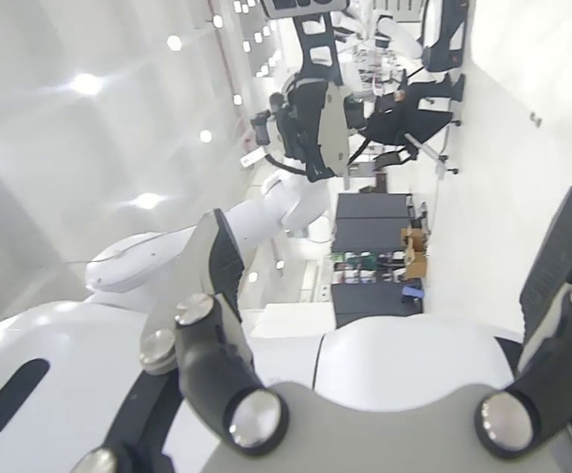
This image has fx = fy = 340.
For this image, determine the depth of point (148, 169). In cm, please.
627.6 cm
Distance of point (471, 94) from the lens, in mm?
2318 mm
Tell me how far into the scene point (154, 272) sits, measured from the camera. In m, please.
0.609 m
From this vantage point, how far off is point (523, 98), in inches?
12.8 in
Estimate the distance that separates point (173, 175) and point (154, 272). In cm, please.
646.4 cm
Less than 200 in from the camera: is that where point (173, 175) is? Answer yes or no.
no
